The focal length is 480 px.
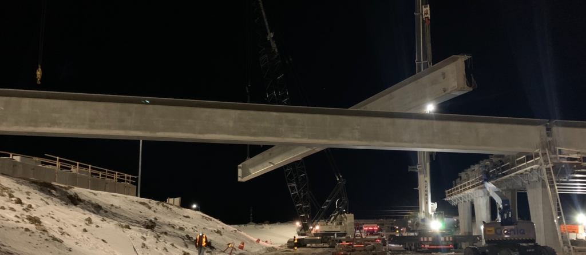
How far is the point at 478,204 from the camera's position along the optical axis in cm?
3919

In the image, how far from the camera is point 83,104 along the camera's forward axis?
663 inches

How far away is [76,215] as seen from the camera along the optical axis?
21422 millimetres

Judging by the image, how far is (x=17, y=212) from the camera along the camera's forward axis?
1839 cm

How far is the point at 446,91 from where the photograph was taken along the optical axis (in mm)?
17578

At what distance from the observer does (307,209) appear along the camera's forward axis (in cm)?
5544

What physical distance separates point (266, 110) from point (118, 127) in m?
5.36

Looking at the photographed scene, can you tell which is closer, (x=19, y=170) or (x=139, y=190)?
(x=19, y=170)

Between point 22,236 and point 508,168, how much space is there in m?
22.2

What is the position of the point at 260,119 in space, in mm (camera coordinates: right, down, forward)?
(-1239, -312, 17969)

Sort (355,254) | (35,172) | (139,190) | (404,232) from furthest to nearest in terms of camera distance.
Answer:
(139,190) > (404,232) > (35,172) > (355,254)

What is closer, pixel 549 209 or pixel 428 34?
pixel 549 209

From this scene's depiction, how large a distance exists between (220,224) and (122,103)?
21.4 meters

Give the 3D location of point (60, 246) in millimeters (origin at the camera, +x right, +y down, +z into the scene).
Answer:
(-7604, 3910, 15641)

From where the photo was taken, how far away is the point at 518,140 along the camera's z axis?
20047 millimetres

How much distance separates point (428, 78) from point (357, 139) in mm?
3615

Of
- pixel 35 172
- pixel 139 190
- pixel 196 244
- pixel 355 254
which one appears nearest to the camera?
pixel 196 244

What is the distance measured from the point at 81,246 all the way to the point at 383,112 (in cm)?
1218

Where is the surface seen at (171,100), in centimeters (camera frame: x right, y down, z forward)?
(-440, -99, 1736)

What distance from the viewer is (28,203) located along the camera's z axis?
20016 millimetres

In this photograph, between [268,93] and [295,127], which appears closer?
[295,127]

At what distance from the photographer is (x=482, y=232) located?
1011 inches

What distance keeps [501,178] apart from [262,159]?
43.7 feet
